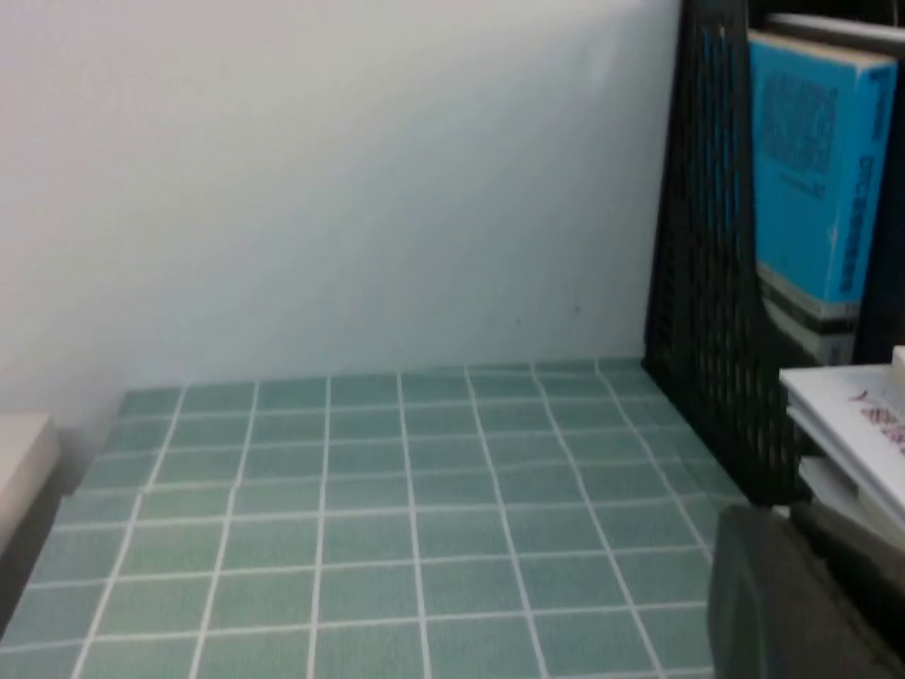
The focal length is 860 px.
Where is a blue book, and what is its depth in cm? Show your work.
Location: (806, 184)
Opposite edges: (783, 331), (825, 45)
Span in pixels = √((825 - 783)² + (331 - 45)²) = 289 px
Real span ≈ 13.7 cm
Distance = focal length × real span / span in pixels = 860 × 13.7 / 289 = 40.8 cm
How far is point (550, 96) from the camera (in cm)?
57.4
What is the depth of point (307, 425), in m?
0.573
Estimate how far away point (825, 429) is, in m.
0.352
